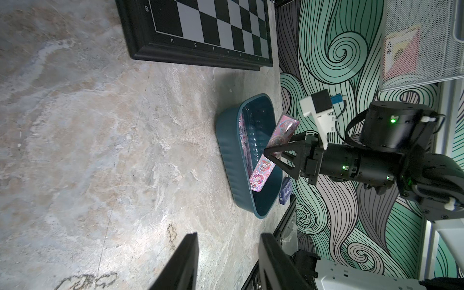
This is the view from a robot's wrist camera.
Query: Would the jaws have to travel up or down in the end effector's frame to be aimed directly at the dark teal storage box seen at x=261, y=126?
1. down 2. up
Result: 1. down
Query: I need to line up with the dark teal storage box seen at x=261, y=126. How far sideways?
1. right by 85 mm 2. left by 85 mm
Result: 1. right by 85 mm
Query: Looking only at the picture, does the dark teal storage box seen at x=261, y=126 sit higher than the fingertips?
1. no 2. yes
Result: 2. yes
